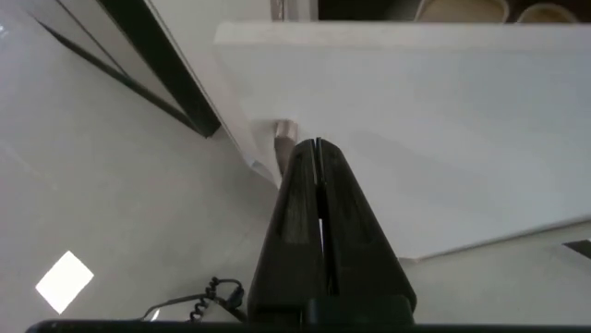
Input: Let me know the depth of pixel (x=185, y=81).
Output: Pixel (x=185, y=81) sits about 32.8 inches away.
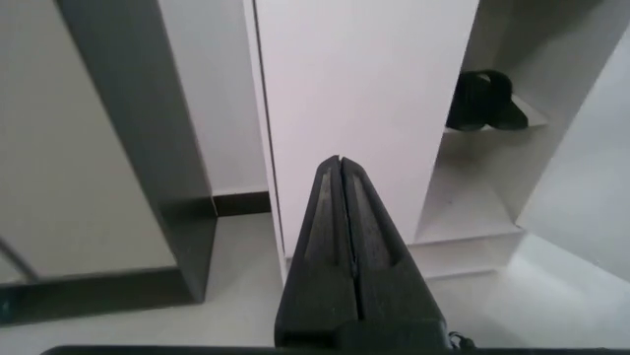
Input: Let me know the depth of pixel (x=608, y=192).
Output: Pixel (x=608, y=192) sits about 19.6 inches away.
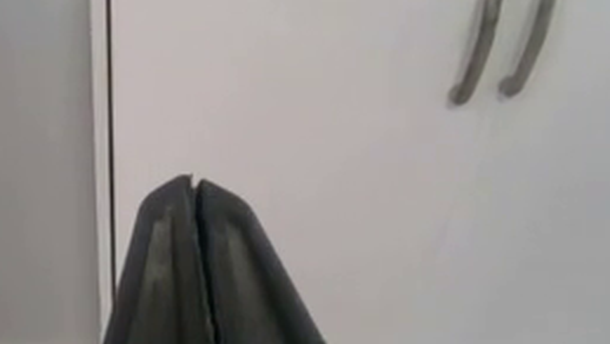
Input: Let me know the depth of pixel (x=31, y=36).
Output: Pixel (x=31, y=36) sits about 28.4 inches away.
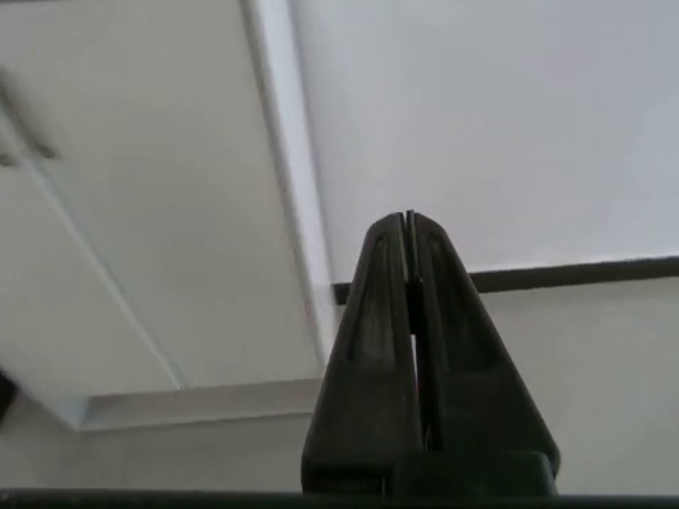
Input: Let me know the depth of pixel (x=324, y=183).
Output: Pixel (x=324, y=183) sits about 36.2 inches away.
